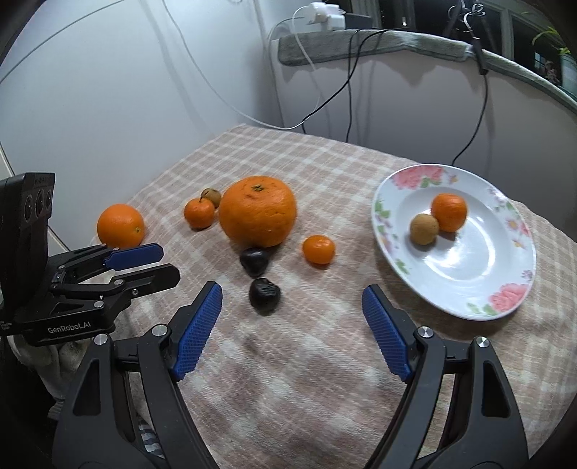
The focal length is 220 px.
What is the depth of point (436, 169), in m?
0.208
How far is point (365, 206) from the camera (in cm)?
22.9
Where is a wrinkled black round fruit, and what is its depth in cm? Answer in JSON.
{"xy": [263, 293], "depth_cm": 15.8}
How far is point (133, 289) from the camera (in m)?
0.119
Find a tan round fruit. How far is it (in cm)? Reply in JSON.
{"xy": [423, 225], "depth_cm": 16.5}
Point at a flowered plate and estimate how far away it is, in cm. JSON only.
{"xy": [475, 274], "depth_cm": 14.3}
